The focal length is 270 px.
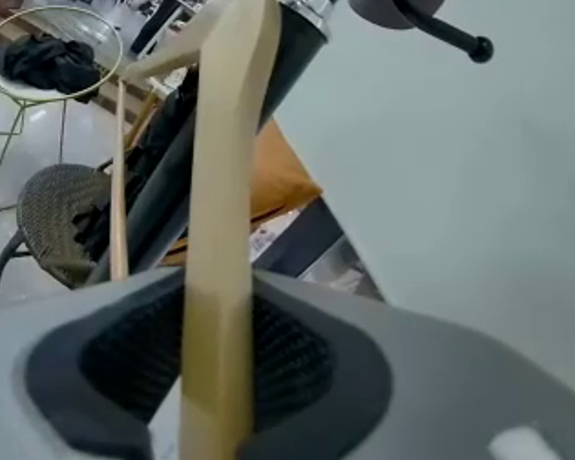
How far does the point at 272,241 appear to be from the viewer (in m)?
0.972

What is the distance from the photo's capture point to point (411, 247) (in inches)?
21.21

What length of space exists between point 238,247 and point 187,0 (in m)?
3.363

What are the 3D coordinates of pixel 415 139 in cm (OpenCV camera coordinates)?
(29.3, -18.3, 59.6)

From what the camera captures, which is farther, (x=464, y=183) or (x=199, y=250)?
(x=464, y=183)

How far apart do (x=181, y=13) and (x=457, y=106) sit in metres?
2.992

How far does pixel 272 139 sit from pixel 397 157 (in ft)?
1.039

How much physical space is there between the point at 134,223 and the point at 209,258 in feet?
0.519

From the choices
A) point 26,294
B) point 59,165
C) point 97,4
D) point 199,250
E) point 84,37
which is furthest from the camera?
point 97,4

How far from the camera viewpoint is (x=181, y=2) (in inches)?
81.59

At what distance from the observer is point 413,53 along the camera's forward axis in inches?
25.77

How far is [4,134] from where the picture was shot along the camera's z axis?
0.860 metres

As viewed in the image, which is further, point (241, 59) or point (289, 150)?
point (289, 150)

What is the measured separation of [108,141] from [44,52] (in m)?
1.192

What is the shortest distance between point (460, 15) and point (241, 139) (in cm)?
82.1

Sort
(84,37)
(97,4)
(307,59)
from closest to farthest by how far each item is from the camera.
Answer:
(307,59)
(84,37)
(97,4)

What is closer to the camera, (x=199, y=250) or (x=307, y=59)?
(x=199, y=250)

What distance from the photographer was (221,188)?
0.095 m

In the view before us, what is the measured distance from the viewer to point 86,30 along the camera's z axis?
187.7 cm

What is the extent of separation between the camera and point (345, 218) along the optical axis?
2.276 ft

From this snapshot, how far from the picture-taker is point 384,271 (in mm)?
566

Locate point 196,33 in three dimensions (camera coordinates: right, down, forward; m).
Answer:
(-0.043, -0.096, 0.108)

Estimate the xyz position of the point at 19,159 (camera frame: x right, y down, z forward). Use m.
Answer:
(-1.233, -0.232, 0.882)
